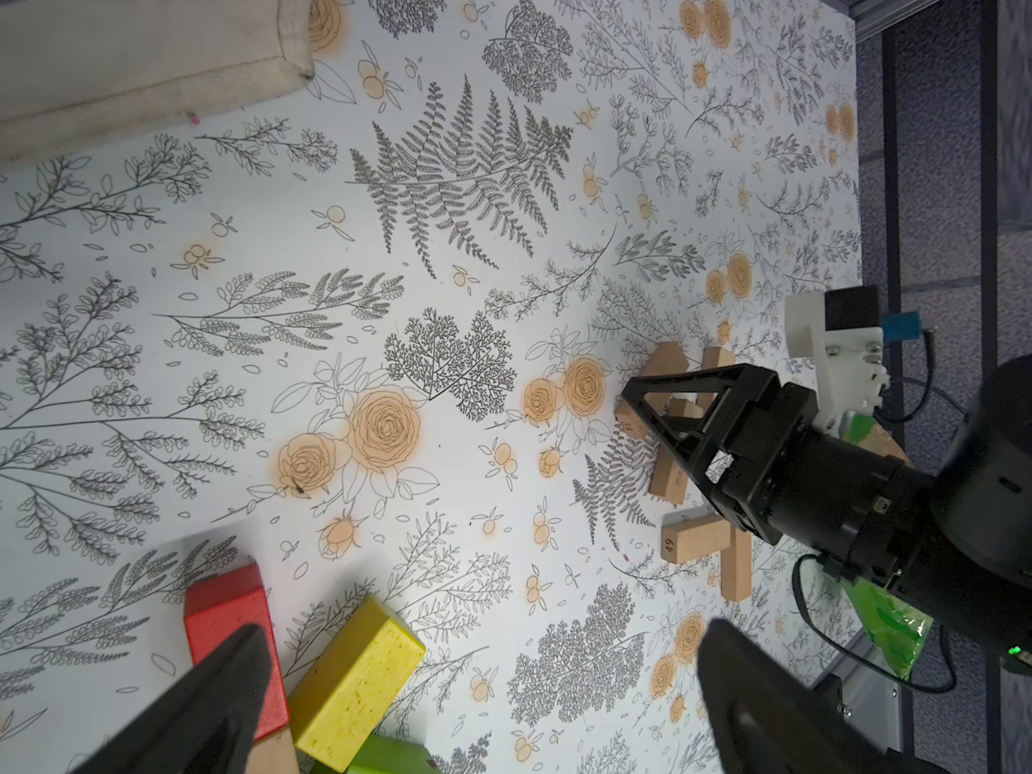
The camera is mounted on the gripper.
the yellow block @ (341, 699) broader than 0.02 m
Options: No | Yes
Yes
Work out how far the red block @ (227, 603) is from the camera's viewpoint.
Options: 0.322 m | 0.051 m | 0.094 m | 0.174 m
0.174 m
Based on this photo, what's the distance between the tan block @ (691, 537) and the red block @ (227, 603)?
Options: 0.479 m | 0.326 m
0.326 m
